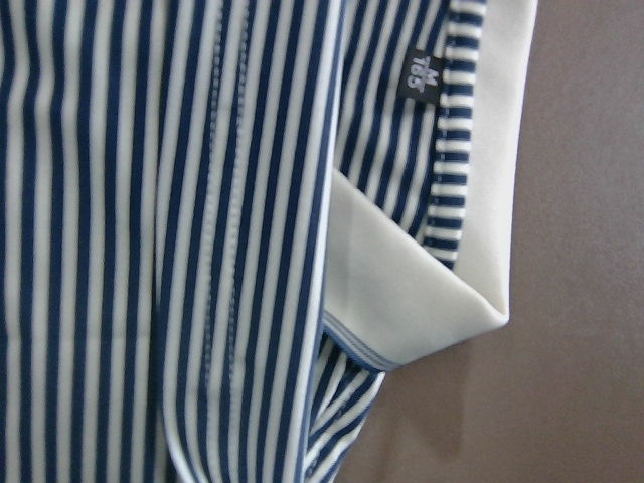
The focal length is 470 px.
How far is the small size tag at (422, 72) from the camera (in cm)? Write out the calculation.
True size ≈ 1.3 cm
Endpoints: (416, 99), (428, 54)
Size in the image = √((428 − 416)² + (99 − 54)²) = 47 px
Depth = focal length × true size / size in the image = 470 × 1.3 / 47 = 13.0 cm
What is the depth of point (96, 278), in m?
0.124
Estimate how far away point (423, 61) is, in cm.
13.7
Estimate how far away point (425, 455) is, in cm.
15.9
